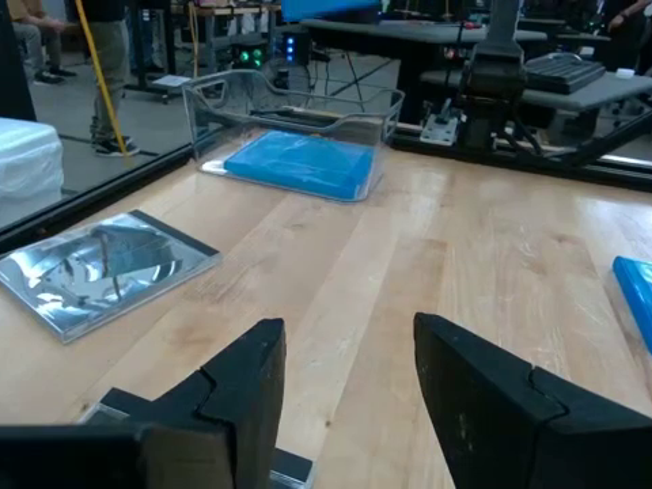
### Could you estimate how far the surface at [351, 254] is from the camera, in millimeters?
413 mm

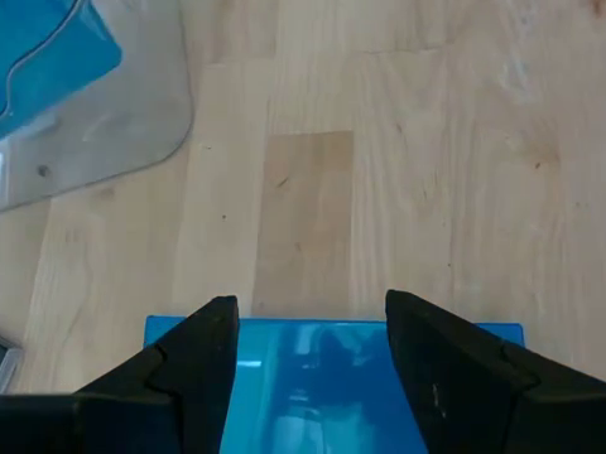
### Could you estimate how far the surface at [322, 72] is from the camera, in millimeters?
227 mm

